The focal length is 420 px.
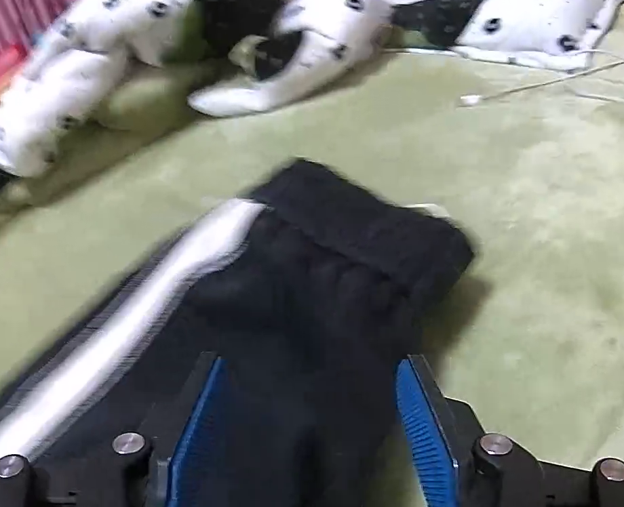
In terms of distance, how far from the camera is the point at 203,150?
0.52m

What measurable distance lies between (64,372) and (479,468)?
0.26 meters

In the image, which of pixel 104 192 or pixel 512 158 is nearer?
pixel 512 158

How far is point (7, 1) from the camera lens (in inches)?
59.90

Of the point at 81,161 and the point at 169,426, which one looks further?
the point at 81,161

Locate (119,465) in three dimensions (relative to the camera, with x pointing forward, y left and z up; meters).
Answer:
(0.068, 0.038, -0.041)

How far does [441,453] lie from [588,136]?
0.32m

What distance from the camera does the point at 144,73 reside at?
0.60m

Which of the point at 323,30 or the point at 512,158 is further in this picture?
the point at 323,30

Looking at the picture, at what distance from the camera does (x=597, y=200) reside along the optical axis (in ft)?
0.74

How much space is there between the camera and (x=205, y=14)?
0.54 metres

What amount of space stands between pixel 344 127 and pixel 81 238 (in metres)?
0.34

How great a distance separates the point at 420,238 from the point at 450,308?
0.135 feet

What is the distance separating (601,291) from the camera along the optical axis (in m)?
0.18

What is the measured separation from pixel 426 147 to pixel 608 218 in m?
0.17

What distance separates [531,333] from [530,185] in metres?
0.12

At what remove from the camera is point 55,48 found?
53.2 cm

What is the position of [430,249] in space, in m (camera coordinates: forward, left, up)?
(0.197, -0.057, 0.002)

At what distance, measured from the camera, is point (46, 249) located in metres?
0.48

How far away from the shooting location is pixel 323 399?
16.2 cm

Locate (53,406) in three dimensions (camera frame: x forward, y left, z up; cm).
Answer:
(22.1, 16.8, -9.9)

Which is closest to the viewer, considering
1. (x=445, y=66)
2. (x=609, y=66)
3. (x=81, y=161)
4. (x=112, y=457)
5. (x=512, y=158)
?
(x=112, y=457)

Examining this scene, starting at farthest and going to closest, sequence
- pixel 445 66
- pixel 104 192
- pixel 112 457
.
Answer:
pixel 104 192 > pixel 445 66 > pixel 112 457
